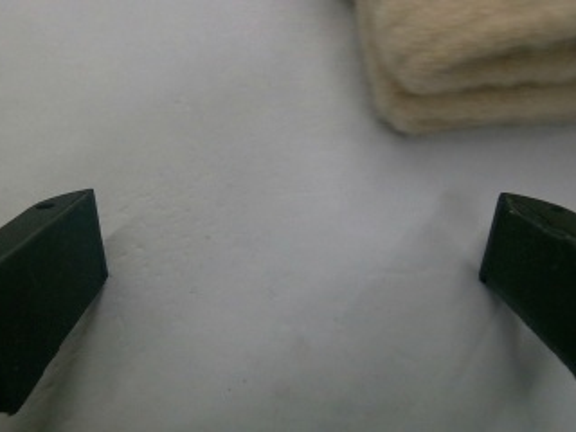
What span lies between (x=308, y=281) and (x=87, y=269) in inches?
1.97

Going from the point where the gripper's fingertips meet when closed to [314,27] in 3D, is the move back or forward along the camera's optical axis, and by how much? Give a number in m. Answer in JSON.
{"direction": "forward", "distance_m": 0.020}

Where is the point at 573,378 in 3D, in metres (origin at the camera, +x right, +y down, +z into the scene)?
(0.065, 0.037, 0.092)

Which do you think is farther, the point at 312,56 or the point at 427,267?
the point at 312,56

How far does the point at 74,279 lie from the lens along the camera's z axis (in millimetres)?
73

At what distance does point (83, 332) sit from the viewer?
87 millimetres

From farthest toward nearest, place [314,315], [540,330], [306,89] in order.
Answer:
[306,89]
[314,315]
[540,330]

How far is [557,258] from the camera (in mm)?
68

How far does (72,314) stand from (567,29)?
0.116 metres

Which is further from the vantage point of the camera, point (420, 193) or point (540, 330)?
point (420, 193)

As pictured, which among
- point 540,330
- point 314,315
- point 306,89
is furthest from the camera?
point 306,89

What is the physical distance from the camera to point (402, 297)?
97 millimetres

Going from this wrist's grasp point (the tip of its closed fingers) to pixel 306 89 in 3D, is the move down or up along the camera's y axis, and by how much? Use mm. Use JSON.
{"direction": "up", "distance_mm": 46}

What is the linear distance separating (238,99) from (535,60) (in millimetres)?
77

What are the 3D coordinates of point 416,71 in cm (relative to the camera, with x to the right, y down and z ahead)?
(3.1, -3.5, 9.4)

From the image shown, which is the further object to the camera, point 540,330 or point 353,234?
point 353,234

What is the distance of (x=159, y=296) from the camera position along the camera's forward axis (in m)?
0.092

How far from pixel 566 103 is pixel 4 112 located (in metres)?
0.157

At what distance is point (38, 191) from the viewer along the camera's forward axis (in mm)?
100

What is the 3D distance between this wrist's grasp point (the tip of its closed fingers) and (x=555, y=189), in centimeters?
7.3

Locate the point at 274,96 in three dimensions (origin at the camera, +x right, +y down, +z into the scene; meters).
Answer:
(-0.004, -0.037, 0.120)

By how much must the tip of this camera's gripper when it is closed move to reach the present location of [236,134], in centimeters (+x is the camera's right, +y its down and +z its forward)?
(-1.9, -3.0, 0.0)

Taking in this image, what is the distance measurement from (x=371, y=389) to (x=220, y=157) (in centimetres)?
7.0

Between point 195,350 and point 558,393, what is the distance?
0.083 metres

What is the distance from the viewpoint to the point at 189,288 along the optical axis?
9.3 cm

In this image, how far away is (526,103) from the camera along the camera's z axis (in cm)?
10.5

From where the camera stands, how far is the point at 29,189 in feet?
0.329
